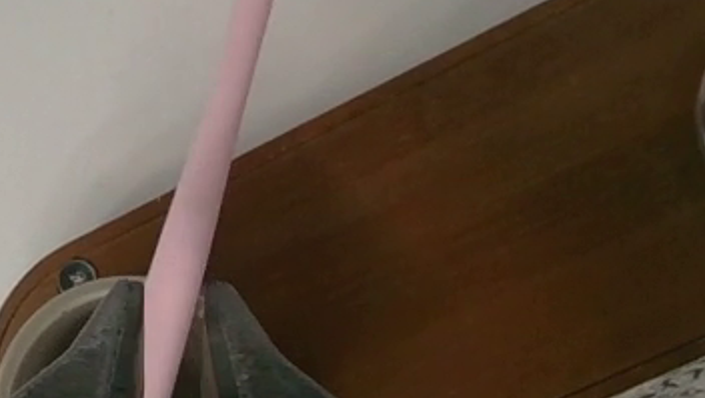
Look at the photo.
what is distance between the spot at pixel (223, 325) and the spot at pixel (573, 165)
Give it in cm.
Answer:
around 14.9cm
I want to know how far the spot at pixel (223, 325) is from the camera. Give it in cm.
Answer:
around 11.7cm
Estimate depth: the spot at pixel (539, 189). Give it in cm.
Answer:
around 24.3cm
